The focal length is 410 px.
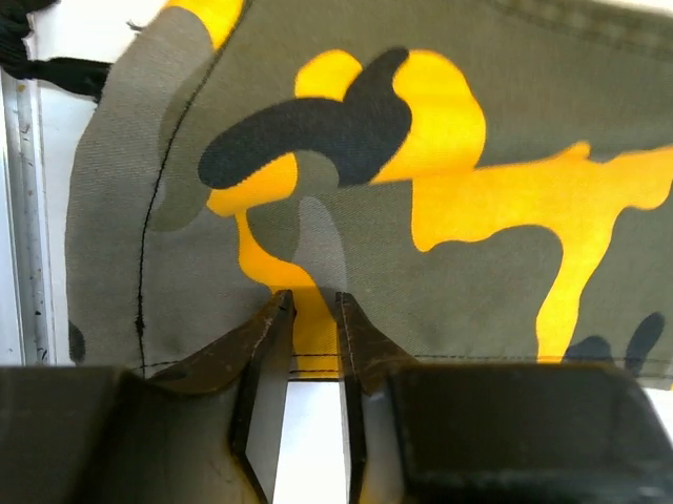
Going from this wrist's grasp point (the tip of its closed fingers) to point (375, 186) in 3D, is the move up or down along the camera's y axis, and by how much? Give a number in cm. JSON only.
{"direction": "up", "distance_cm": 4.0}

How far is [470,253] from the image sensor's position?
0.502ft

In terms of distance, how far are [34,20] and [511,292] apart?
184 mm

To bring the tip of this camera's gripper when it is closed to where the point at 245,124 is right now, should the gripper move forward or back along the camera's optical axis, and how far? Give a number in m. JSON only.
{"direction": "back", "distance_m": 0.021}

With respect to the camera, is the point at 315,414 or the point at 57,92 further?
the point at 315,414

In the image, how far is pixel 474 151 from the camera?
0.140 meters

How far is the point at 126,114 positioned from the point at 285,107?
48mm

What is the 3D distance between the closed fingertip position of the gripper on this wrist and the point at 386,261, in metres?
0.030

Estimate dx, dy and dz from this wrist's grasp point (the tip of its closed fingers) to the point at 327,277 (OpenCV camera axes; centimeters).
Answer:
(0.5, -0.9, -0.3)

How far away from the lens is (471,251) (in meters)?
0.153

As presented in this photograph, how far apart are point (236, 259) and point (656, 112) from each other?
0.519 ft

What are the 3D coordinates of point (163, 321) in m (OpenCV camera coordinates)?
(-0.057, 0.023, 0.141)

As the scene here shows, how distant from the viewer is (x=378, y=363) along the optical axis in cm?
8.3

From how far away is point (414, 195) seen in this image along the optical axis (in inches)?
5.70

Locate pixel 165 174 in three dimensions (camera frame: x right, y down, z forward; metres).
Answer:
(-0.051, -0.025, 0.128)

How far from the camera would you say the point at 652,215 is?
6.22 inches

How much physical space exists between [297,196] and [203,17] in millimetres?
60

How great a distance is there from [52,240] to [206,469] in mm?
113

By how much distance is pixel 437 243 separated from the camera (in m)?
0.150

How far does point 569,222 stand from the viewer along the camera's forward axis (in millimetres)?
155

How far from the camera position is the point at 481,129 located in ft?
0.452

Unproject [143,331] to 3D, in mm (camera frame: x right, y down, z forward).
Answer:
(-63, 26, 141)

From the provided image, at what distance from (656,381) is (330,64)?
18.8 centimetres
